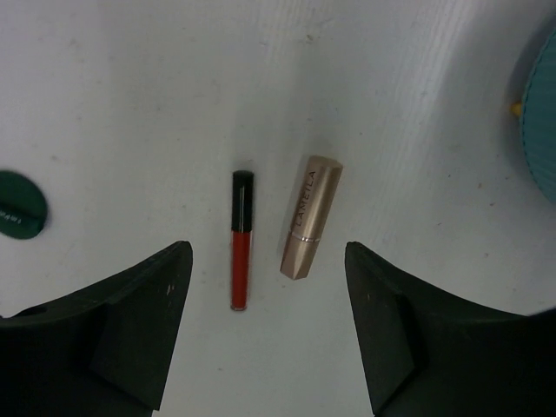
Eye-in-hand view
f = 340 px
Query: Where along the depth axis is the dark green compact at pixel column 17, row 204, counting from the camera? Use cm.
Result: Looks like 23 cm.
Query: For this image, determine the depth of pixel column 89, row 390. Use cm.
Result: 7 cm or so.
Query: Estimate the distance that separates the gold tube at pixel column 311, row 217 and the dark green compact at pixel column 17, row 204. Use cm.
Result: Straight line: 20 cm.
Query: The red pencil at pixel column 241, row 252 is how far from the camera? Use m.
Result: Estimated at 0.23 m.
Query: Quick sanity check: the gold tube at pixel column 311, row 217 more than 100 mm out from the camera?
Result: Yep
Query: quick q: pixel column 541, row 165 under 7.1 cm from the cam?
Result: Nope
